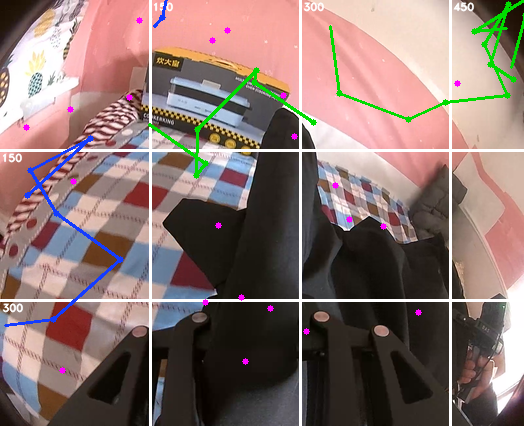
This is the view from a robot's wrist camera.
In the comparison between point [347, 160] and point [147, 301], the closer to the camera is point [147, 301].
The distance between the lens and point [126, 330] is 19.8 cm.
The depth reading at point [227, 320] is 7.9 cm.
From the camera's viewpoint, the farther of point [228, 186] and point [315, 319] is point [228, 186].
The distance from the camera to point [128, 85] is 55.9 cm.
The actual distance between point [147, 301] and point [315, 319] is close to 25.4 cm.
